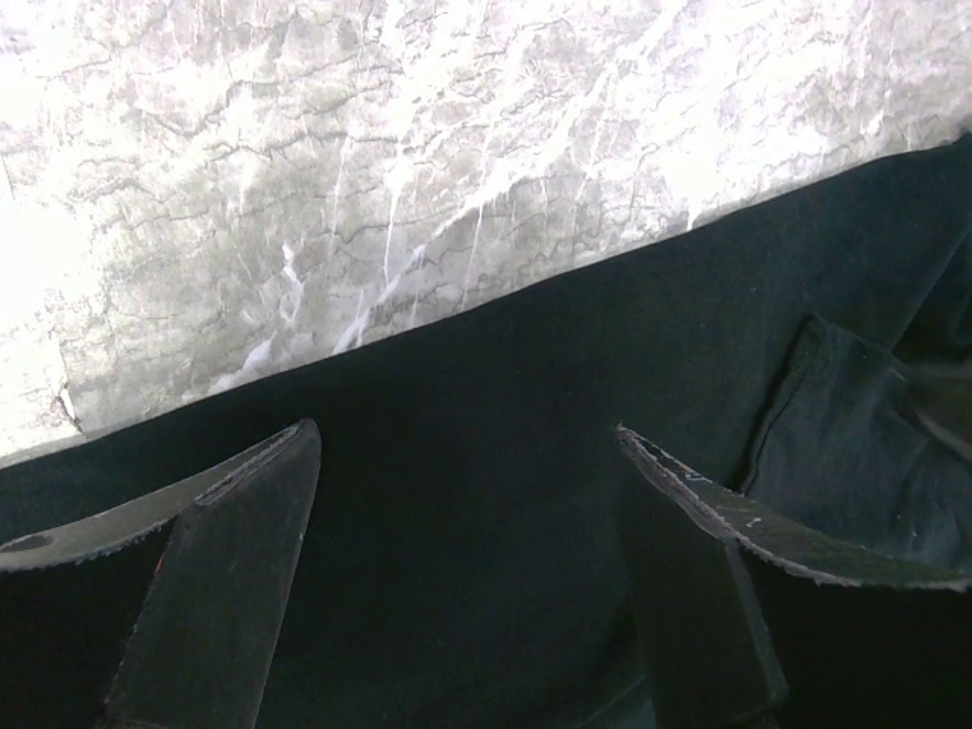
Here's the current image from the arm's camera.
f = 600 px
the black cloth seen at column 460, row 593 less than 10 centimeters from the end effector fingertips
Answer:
yes
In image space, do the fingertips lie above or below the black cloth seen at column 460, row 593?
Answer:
above
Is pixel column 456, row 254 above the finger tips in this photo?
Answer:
yes
